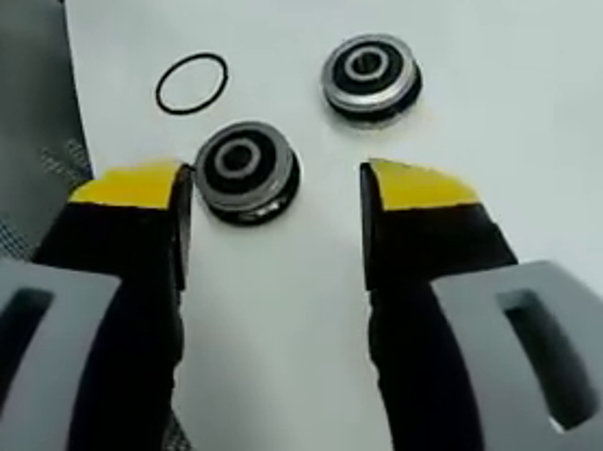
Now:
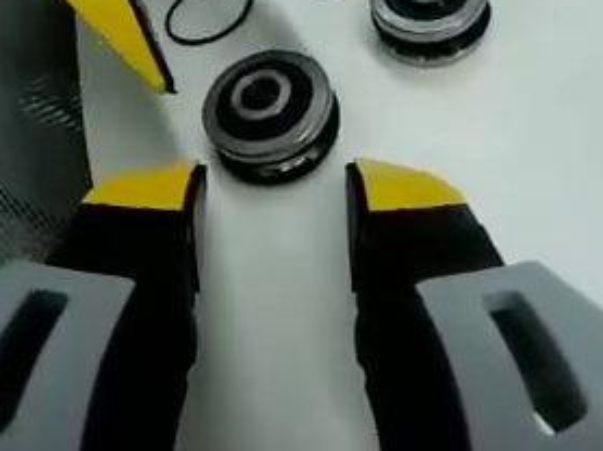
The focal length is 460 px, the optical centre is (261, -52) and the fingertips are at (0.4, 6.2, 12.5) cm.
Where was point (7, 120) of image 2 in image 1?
[19, 176]
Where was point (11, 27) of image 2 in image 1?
[14, 94]
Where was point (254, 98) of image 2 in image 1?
[233, 161]
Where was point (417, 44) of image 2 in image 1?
[363, 113]
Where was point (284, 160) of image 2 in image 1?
[259, 207]
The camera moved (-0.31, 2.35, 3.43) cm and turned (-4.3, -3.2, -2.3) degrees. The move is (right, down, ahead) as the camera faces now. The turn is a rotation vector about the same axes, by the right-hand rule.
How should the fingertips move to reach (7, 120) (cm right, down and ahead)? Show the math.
Match in image 1: (19, 176)
Lens distortion: too large to triangulate
Depth ≈ 17.7 cm
Right of the camera ≈ -11.6 cm
Down from the camera ≈ 7.9 cm
Offset = (right, down, depth) − fingertips = (-11.6, 7.9, 17.7) − (0.4, 6.2, 12.5) = (-12.0, 1.7, 5.2) cm
Would closing now pinch that exact spot? no
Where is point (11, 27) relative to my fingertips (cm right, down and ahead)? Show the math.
Match in image 1: (14, 94)
Lens distortion: too large to triangulate
Depth ≈ 22.8 cm
Right of the camera ≈ -14.0 cm
Down from the camera ≈ 4.4 cm
Offset = (right, down, depth) − fingertips = (-14.0, 4.4, 22.8) − (0.4, 6.2, 12.5) = (-14.4, -1.8, 10.3) cm
Would closing now pinch that exact spot? no
